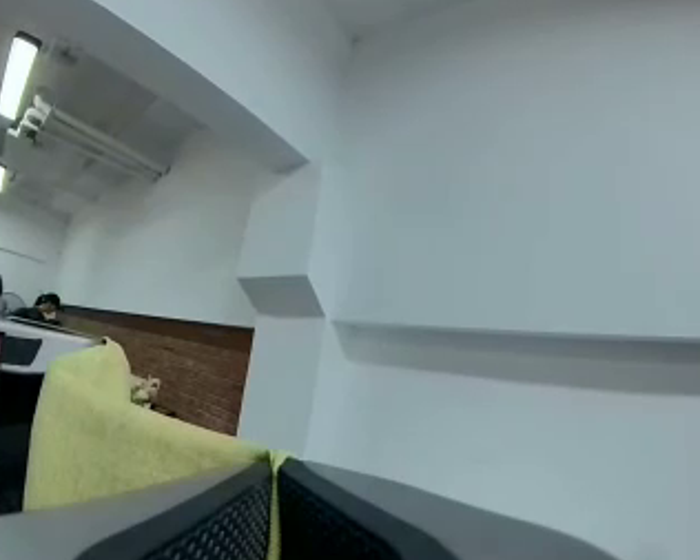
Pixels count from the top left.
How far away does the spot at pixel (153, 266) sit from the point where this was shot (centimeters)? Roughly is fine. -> 239 cm
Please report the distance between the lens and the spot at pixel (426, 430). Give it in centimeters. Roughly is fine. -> 116 cm
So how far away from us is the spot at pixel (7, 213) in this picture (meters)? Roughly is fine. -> 3.82 m
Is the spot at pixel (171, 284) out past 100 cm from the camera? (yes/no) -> yes
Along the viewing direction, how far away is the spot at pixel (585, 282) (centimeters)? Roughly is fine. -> 90 cm
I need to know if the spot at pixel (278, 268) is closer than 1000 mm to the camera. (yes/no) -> no
